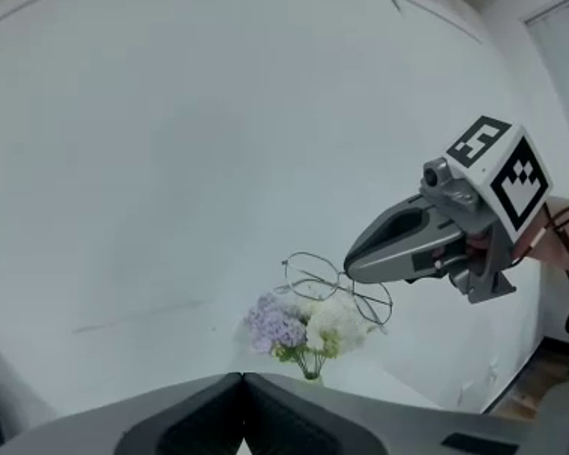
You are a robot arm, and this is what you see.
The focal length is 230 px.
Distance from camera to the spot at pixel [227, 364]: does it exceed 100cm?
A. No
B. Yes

A

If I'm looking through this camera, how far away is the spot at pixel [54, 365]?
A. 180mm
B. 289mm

B

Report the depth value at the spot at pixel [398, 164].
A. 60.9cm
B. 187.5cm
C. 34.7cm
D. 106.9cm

A

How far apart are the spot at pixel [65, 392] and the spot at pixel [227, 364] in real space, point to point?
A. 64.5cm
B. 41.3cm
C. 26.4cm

B

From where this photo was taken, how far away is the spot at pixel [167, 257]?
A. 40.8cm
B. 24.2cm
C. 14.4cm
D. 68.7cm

A

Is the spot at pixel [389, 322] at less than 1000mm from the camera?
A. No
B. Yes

B

